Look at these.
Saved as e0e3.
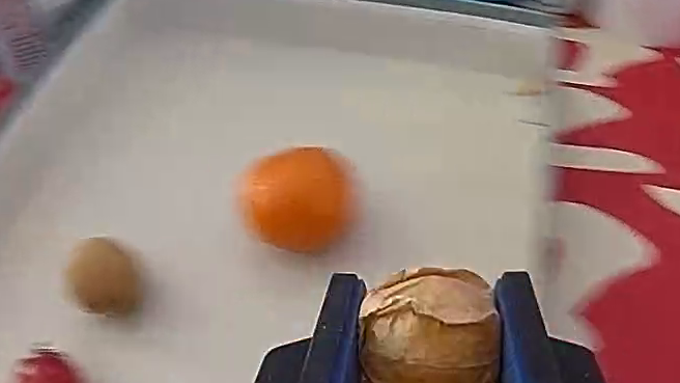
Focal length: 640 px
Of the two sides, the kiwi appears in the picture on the left.
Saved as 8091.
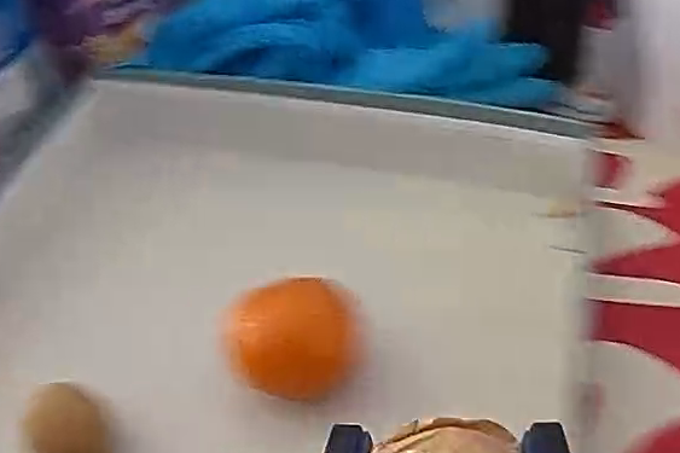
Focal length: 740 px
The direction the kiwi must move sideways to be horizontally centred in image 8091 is right.
